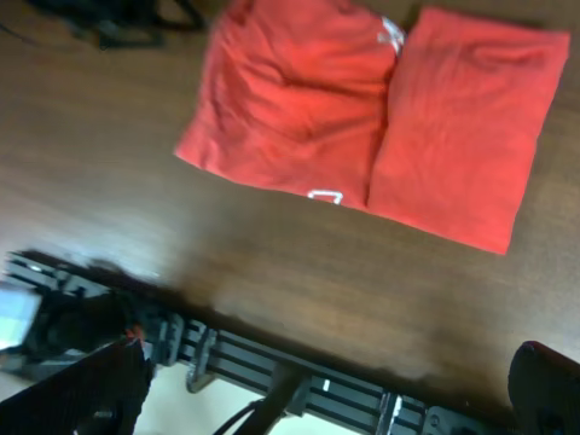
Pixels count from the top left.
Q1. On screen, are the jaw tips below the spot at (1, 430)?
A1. No.

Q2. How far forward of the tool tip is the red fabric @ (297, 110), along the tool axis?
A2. About 38.8 centimeters.

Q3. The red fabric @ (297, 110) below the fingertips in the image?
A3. No.

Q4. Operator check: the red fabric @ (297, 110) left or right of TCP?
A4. Left.

